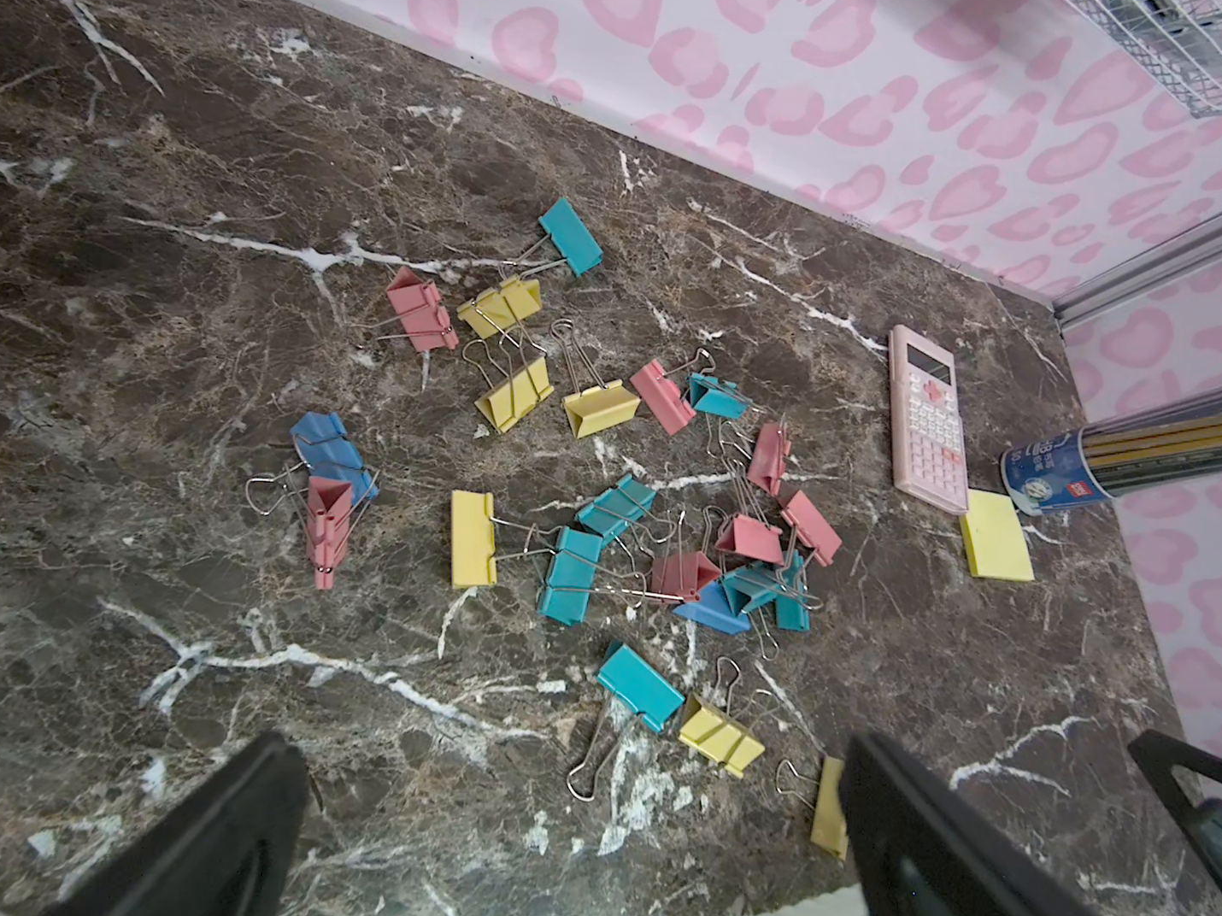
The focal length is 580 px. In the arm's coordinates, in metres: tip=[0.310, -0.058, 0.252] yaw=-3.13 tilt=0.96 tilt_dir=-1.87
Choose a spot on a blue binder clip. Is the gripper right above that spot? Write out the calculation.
Blue binder clip: at (633, 682)
Spot straight below the gripper: (386, 732)
Offset right in the image ≈ 0.139 m
Offset up in the image ≈ 0.024 m
Image right, in the arm's axes = (cos(yaw), sin(yaw)) = (cos(-3.13), sin(-3.13)) = (-1.000, -0.012)
Image up, in the arm's axes = (-sin(yaw), cos(yaw)) = (0.012, -1.000)
Move = offset right × image right + offset up × image up = 0.139 × (-1.000, -0.012) + 0.024 × (0.012, -1.000) = (-0.139, -0.026) m
New position = tip + move = (0.310, -0.058) + (-0.139, -0.026) = (0.171, -0.084) m
Distance to move = √((-0.139)² + (-0.026)²) = 0.141 m
Lined up (within 0.02 m)? 0.141 ≥ 0.02, so no
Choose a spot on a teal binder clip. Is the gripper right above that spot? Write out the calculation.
Teal binder clip: at (713, 397)
Spot straight below the gripper: (386, 732)
Offset right in the image ≈ 0.206 m
Offset up in the image ≈ 0.211 m
Image right, in the arm's axes = (cos(yaw), sin(yaw)) = (cos(-3.13), sin(-3.13)) = (-1.000, -0.012)
Image up, in the arm's axes = (-sin(yaw), cos(yaw)) = (0.012, -1.000)
Move = offset right × image right + offset up × image up = 0.206 × (-1.000, -0.012) + 0.211 × (0.012, -1.000) = (-0.203, -0.213) m
New position = tip + move = (0.310, -0.058) + (-0.203, -0.213) = (0.107, -0.271) m
Distance to move = √((-0.203)² + (-0.213)²) = 0.294 m
Lined up (within 0.02 m)? 0.294 ≥ 0.02, so no
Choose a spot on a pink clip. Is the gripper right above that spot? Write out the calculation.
Pink clip: at (656, 390)
Spot straight below the gripper: (386, 732)
Offset right in the image ≈ 0.159 m
Offset up in the image ≈ 0.209 m
Image right, in the arm's axes = (cos(yaw), sin(yaw)) = (cos(-3.13), sin(-3.13)) = (-1.000, -0.012)
Image up, in the arm's axes = (-sin(yaw), cos(yaw)) = (0.012, -1.000)
Move = offset right × image right + offset up × image up = 0.159 × (-1.000, -0.012) + 0.209 × (0.012, -1.000) = (-0.156, -0.211) m
New position = tip + move = (0.310, -0.058) + (-0.156, -0.211) = (0.154, -0.269) m
Distance to move = √((-0.156)² + (-0.211)²) = 0.262 m
Lined up (within 0.02 m)? 0.262 ≥ 0.02, so no
